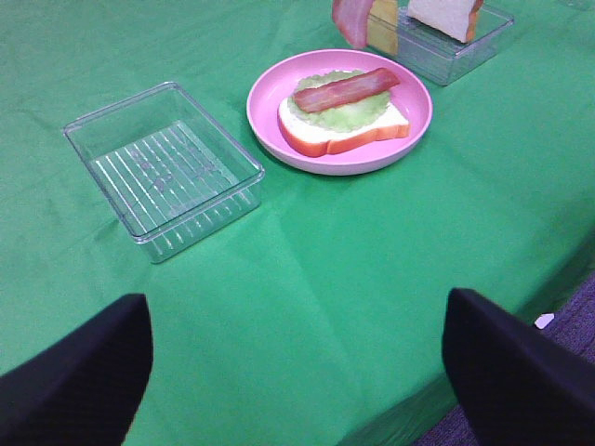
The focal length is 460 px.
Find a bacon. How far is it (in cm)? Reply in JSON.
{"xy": [350, 90], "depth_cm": 54.1}
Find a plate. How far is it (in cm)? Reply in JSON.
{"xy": [277, 83], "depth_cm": 57.5}
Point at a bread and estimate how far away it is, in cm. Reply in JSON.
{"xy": [453, 18], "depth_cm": 64.0}
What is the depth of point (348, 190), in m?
0.478
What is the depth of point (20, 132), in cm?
55.3
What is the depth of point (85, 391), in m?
0.086
